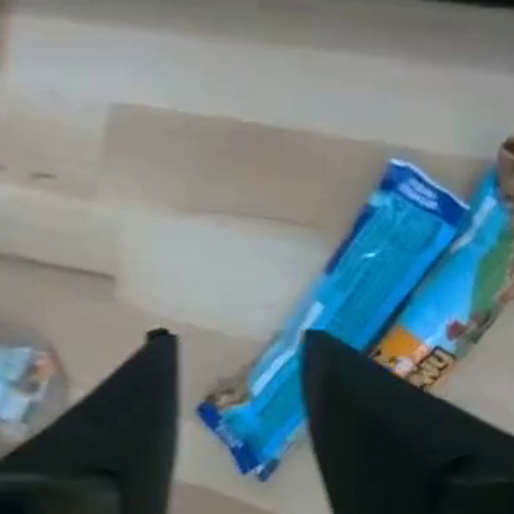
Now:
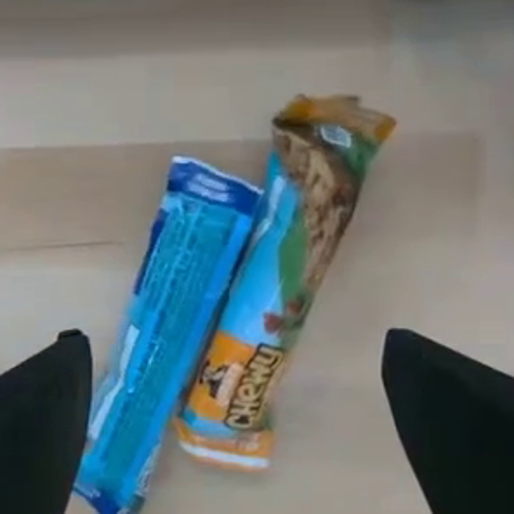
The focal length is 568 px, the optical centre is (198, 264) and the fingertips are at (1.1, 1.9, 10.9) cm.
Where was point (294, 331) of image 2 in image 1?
[470, 343]
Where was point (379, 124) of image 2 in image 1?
out of view
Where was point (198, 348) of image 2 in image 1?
[374, 336]
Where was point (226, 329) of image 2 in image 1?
[406, 325]
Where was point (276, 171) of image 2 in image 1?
[489, 191]
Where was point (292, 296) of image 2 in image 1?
[480, 309]
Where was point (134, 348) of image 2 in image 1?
[315, 321]
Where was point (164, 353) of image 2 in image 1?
[342, 332]
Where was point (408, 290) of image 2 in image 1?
out of view
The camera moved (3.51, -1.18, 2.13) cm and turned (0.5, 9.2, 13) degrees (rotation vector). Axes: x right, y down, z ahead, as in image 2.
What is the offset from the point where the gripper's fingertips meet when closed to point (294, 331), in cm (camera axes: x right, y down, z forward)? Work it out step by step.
In image 1: (470, 343)
Lens distortion: small
With the camera's turn undone = (470, 343) rotated by (-0.5, -9.2, -13) degrees = (376, 294)
Shift in x = 376 - 294 = 82 px
Pixels from centre = 376 - 198 = 178 px
Depth = (focal length · move right - pixels from centre · move ahead) / shift = (568 · 3.51 - 178 · 2.13) / 82 = (1993.68 - 379.14) / 82 = 1614.54 / 82 = 19.7 cm
Right of the camera = (x - centre x) · depth / focal length = (294 - 198) · 19.7 / 568 = 3.3 cm
Down from the camera = (y - centre y) · depth / focal length = (331 - 264) · 19.7 / 568 = 2.3 cm
Offset = (right, down, depth) - fingertips = (3.3, 2.3, 19.7) - (1.1, 1.9, 10.9) = (2.2, 0.4, 8.8) cm
Between the fingers? no
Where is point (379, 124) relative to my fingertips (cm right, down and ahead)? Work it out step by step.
In image 1: out of view, so can't triangulate
Depth by eye ≈ 18.1 cm
Right of the camera = (x - centre x) · depth / focal length = (379 - 198) · 18.1 / 568 = 5.8 cm
Down from the camera = (y - centre y) · depth / focal length = (124 - 264) · 18.1 / 568 = -4.5 cm
Offset = (right, down, depth) - fingertips = (5.8, -4.5, 18.1) - (1.1, 1.9, 10.9) = (4.7, -6.4, 7.2) cm
Between the fingers? no
